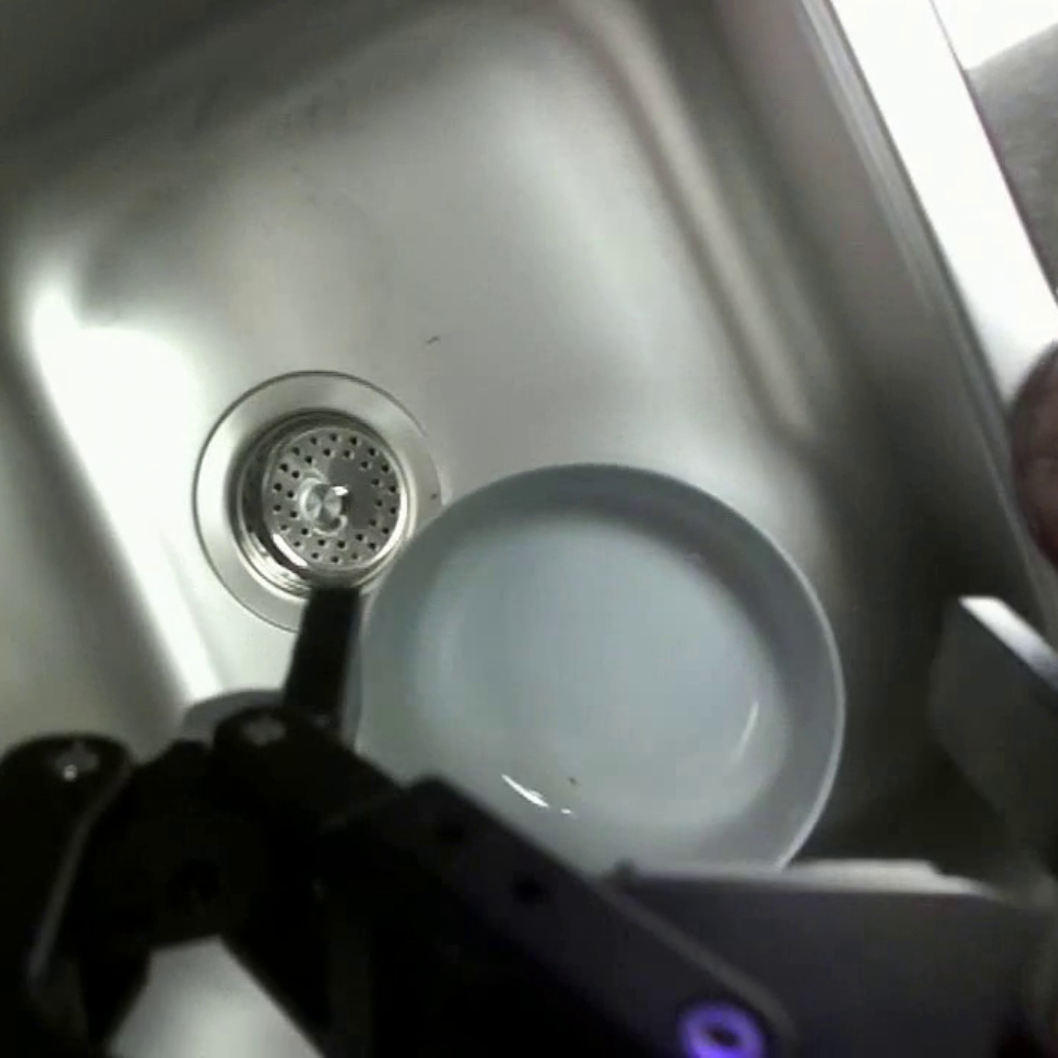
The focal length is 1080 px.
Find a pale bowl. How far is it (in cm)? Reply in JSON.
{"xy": [601, 663], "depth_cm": 43.5}
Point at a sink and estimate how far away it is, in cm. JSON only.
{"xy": [535, 250], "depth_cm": 44.3}
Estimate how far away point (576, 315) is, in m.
0.442
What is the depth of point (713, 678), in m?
0.423
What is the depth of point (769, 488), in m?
0.429
